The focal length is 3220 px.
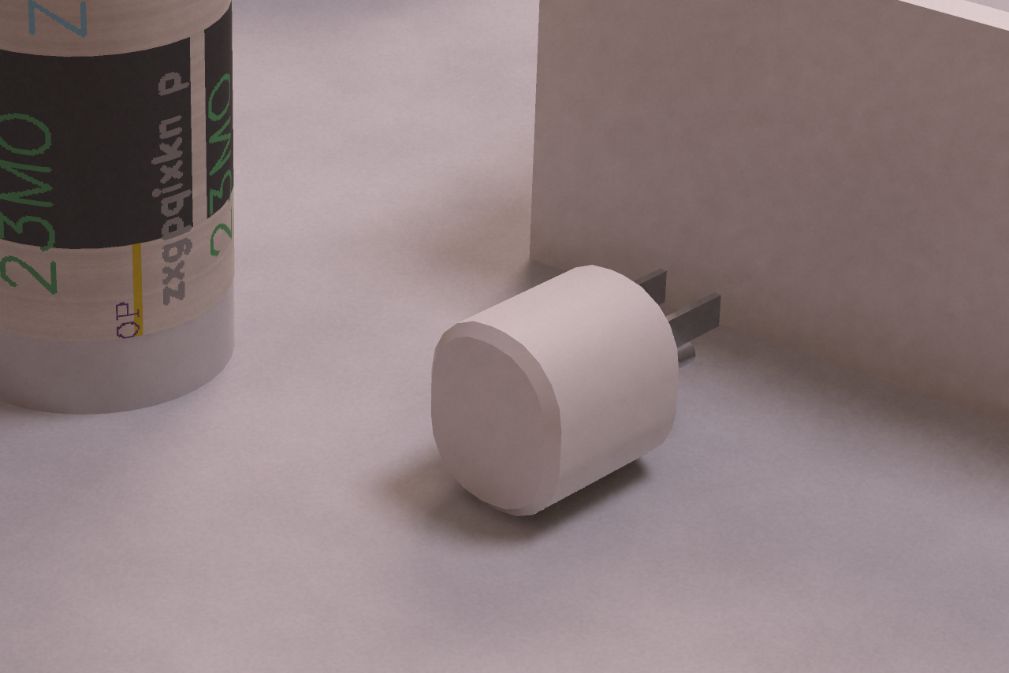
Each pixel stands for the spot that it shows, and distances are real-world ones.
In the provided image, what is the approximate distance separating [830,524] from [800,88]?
3.28 inches

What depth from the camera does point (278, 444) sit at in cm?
57.1

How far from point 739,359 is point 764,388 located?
0.46 inches

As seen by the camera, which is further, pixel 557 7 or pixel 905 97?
pixel 557 7

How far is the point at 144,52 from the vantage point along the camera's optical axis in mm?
549

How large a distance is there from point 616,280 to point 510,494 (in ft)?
0.136

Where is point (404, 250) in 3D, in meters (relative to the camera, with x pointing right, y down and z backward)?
(-0.020, -0.017, -0.639)

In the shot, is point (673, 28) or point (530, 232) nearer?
point (673, 28)

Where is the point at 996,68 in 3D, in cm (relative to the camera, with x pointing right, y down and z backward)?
(8.5, -4.7, -55.9)

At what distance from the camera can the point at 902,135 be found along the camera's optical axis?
0.575m

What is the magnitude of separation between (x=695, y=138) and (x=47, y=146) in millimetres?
125

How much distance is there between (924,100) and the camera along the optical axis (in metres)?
0.570

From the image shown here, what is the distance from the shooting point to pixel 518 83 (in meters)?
0.713

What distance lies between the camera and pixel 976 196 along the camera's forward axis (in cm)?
57.1

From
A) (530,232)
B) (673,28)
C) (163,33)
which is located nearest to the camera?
(163,33)

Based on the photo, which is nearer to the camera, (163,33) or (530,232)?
(163,33)

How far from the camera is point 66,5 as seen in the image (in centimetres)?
54.0

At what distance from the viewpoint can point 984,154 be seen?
567 mm

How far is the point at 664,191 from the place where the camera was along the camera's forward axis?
24.08 inches

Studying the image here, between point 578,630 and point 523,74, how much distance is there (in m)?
0.222

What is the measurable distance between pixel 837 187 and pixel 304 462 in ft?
0.362

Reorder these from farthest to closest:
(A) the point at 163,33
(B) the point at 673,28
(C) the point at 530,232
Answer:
1. (C) the point at 530,232
2. (B) the point at 673,28
3. (A) the point at 163,33

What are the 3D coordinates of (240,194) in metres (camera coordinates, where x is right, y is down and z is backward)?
(-0.054, -0.029, -0.659)
